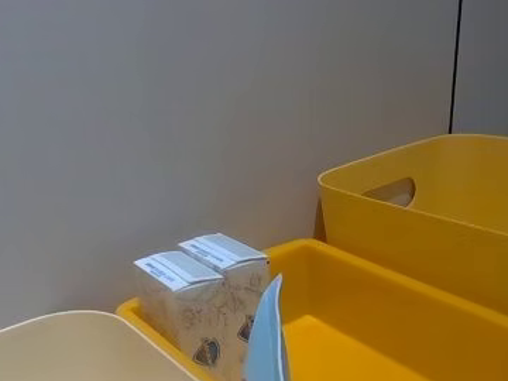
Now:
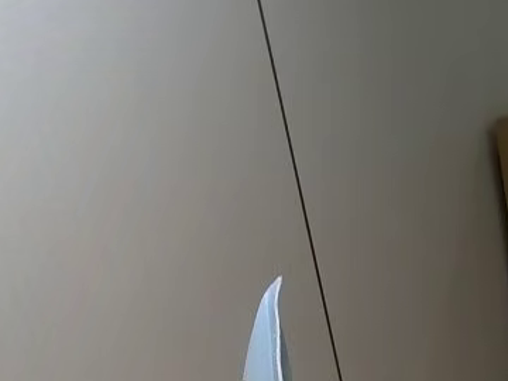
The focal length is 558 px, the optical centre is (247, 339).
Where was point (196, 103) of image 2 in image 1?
out of view
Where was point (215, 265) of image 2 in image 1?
out of view
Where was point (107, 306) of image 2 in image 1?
out of view
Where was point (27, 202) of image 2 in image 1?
out of view
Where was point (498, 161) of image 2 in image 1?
out of view
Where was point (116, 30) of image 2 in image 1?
out of view
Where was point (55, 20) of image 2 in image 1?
out of view
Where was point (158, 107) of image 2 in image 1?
out of view
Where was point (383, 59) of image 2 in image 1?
out of view
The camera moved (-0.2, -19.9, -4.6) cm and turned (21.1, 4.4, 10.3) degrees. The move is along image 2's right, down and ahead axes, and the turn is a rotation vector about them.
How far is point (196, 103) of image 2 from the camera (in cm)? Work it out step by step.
Match in image 1: out of view, so can't triangulate
Estimated depth: about 47.9 cm
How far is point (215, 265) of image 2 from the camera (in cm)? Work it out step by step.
Match in image 1: out of view, so can't triangulate
Estimated depth: about 49.4 cm
